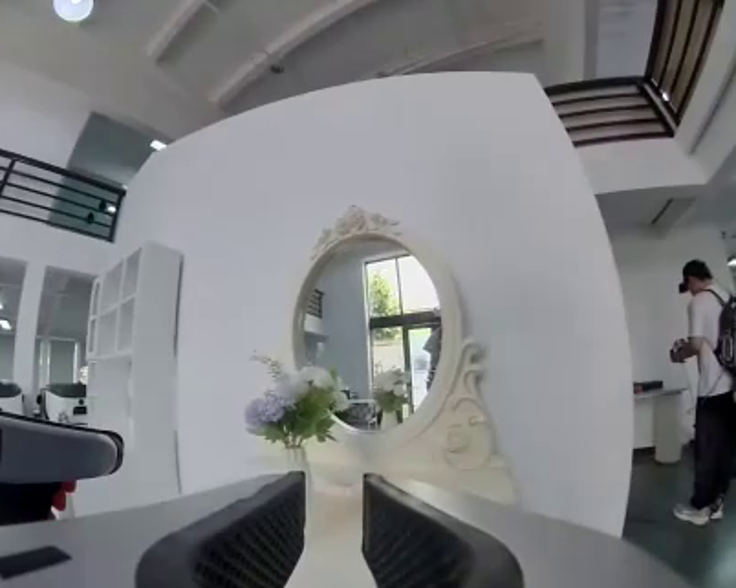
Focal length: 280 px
* **depth reading for the spot at <345, 576>:** 12.6 inches.
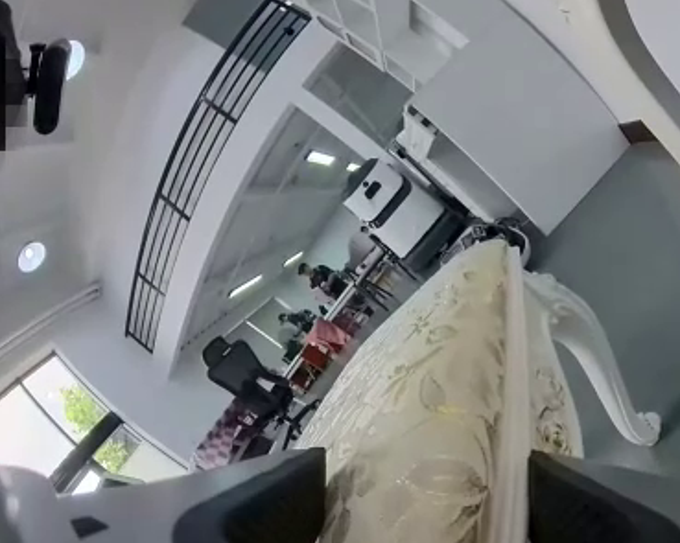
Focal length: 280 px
* **depth reading for the spot at <214, 96>:** 136.9 inches.
